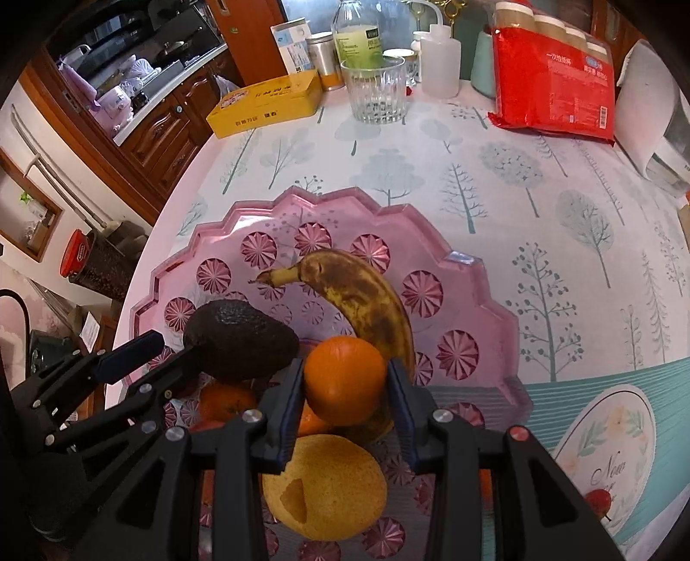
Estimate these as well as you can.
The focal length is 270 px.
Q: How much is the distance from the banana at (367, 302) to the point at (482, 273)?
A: That's roughly 0.066 m.
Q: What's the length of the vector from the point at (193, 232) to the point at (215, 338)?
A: Estimated: 0.089 m.
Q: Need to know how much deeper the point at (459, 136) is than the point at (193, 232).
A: About 0.089 m.
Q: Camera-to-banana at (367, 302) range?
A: I'd estimate 0.149 m.
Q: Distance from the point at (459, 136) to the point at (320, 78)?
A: Roughly 0.263 m in a straight line.
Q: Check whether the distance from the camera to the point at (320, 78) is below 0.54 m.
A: Yes
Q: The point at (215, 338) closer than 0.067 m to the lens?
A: No
